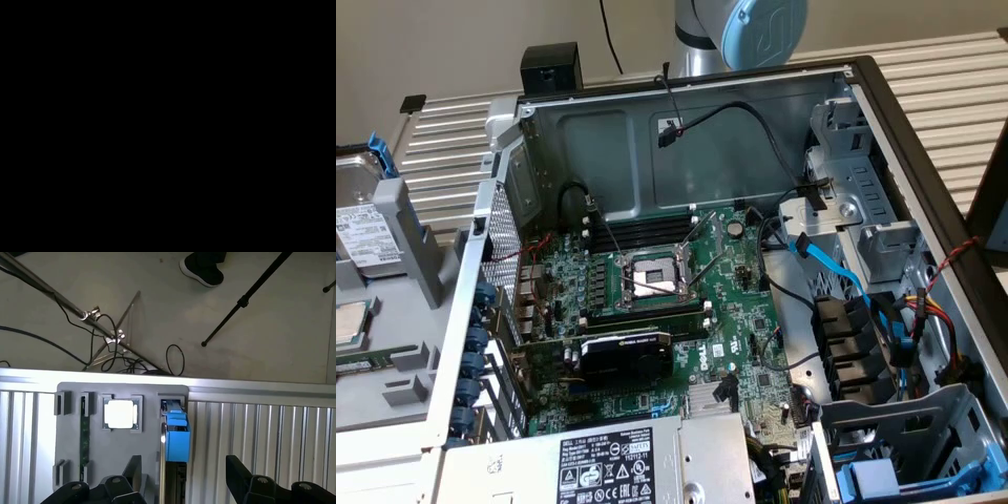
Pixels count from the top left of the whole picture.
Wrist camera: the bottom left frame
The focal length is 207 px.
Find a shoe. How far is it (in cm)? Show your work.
Position in the image: (203, 267)
Edge pixels: (181, 260), (222, 281)
Size in the image = √((222 − 181)² + (281 − 260)²) = 46 px
Actual size ≈ 25.9 cm
Depth = focal length × actual size ÷ size in the image = 207 × 25.9 ÷ 46 = 116.5 cm
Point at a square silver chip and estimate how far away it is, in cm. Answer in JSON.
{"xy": [120, 413], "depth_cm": 31.3}
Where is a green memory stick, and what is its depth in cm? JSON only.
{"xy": [83, 433], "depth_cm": 31.2}
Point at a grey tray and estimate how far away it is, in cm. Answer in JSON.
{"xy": [104, 457], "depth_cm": 32.7}
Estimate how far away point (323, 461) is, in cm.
33.8
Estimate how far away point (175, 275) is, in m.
1.178
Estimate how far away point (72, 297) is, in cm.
116.4
